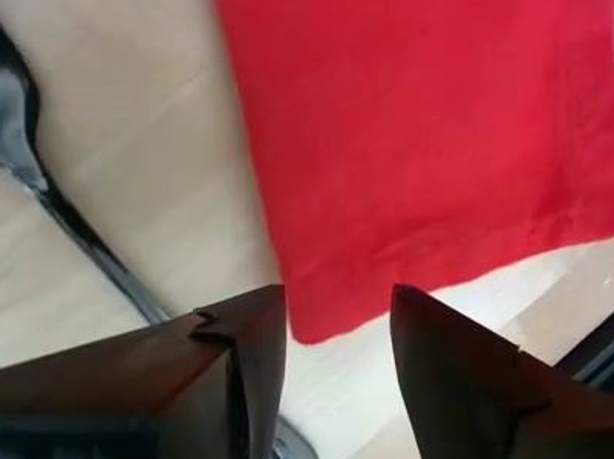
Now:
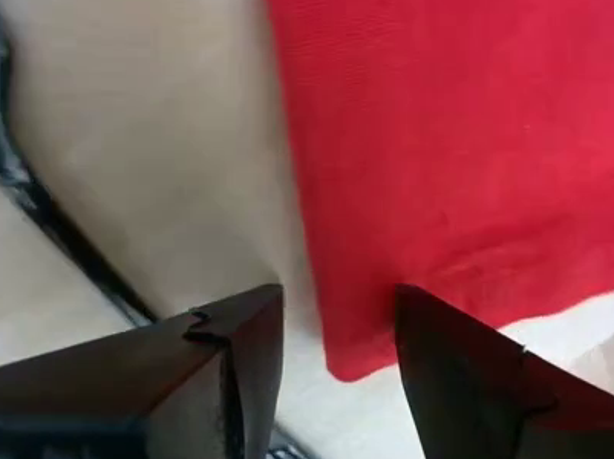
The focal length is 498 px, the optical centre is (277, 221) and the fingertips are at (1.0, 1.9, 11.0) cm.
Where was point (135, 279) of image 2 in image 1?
[134, 265]
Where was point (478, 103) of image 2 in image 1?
[394, 121]
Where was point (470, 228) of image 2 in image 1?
[397, 218]
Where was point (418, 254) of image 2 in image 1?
[357, 239]
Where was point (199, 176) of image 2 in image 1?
[181, 183]
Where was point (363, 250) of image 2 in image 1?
[313, 238]
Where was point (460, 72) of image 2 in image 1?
[377, 99]
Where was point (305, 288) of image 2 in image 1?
[269, 266]
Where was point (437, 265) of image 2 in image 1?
[372, 248]
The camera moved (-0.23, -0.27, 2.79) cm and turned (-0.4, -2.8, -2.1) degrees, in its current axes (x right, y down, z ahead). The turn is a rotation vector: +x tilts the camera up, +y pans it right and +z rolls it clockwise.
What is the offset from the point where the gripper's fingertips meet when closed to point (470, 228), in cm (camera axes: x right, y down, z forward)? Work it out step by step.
Match in image 1: (397, 218)
Lens distortion: small
Without the rotation = (397, 218) rotated by (0.4, 2.8, 2.1) degrees = (423, 219)
Shift in x = 423 − 470 = -47 px
Pixels from centre = 423 − 277 = 146 px
Depth = (focal length × move right − pixels from centre × move ahead) / shift = (498 × (-0.23) − 146 × 2.79) / (-47) = (-114.54 − 407.34) / (-47) = -521.88 / (-47) = 11.1 cm
Right of the camera = (x − centre x) × depth / focal length = (470 − 277) × 11.1 / 498 = 4.3 cm
Down from the camera = (y − centre y) × depth / focal length = (228 − 221) × 11.1 / 498 = 0.2 cm
From the fingertips = (right, down, depth) − fingertips = (4.3, 0.2, 11.1) − (1.0, 1.9, 11.0) = (3.3, -1.7, 0.1) cm
Between the fingers? maybe
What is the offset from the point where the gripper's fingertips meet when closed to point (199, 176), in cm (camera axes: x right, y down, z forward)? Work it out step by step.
Match in image 1: (181, 183)
Lens distortion: small
Without the rotation = (181, 183) rotated by (0.4, 2.8, 2.1) degrees = (207, 177)
Shift in x = 207 − 199 = 8 px, too small to triangulate
Depth by eye ≈ 9.7 cm
Right of the camera = (x − centre x) × depth / focal length = (199 − 277) × 9.7 / 498 = -1.5 cm
Down from the camera = (y − centre y) × depth / focal length = (176 − 221) × 9.7 / 498 = -0.9 cm
From the fingertips = (right, down, depth) − fingertips = (-1.5, -0.9, 9.7) − (1.0, 1.9, 11.0) = (-2.5, -2.8, -1.3) cm
Between the fingers? no
